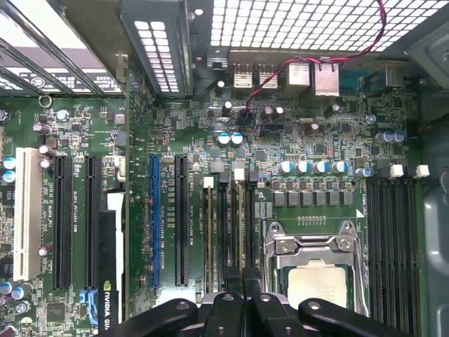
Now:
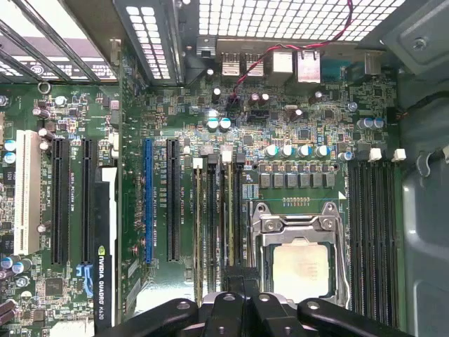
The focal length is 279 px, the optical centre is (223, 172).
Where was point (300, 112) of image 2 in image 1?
[316, 126]
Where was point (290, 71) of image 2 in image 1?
[307, 83]
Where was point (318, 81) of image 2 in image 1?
[337, 94]
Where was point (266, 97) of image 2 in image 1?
[281, 110]
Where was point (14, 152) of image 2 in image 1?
[13, 170]
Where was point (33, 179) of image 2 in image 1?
[33, 198]
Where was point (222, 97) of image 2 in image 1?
[233, 110]
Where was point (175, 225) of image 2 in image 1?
[184, 247]
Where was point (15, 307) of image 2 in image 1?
[14, 334]
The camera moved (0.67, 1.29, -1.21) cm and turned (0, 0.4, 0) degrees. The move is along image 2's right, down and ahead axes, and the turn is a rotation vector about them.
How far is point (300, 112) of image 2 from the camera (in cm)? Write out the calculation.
Match in image 1: (316, 126)
Lens distortion: small
With the camera's turn undone = (316, 126) rotated by (0, -0.4, 0) degrees = (314, 126)
Parallax in x = 314 - 300 = 14 px
Pixels from centre = 314 - 223 = 91 px
Depth = (focal length * move right - pixels from centre * move ahead) / parallax = (279 * 0.67 - 91 * (-1.21)) / 14 = (186.93 - (-110.11)) / 14 = 297.04 / 14 = 21.2 cm
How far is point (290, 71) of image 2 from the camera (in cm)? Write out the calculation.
Match in image 1: (307, 83)
Lens distortion: small
With the camera's turn undone = (307, 83) rotated by (0, -0.4, 0) degrees = (305, 83)
Parallax in x = 305 - 290 = 15 px
Pixels from centre = 305 - 223 = 82 px
Depth = (focal length * move right - pixels from centre * move ahead) / parallax = (279 * 0.67 - 82 * (-1.21)) / 15 = (186.93 - (-99.22)) / 15 = 286.15 / 15 = 19.1 cm
